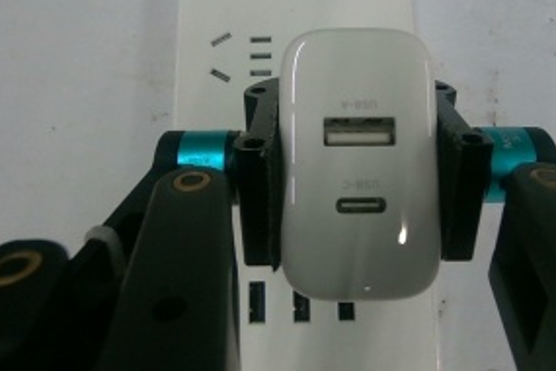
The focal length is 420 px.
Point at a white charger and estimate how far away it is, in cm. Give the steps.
Pixel: (359, 235)
Edge pixels: (357, 29), (361, 299)
Size in pixels = √((361 − 357)² + (299 − 29)²) = 270 px
Physical size ≈ 6.2 cm
Depth = focal length × physical size / size in pixels = 420 × 6.2 / 270 = 9.6 cm
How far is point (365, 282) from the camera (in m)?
0.09
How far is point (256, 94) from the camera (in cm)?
11.5
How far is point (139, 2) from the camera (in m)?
0.19
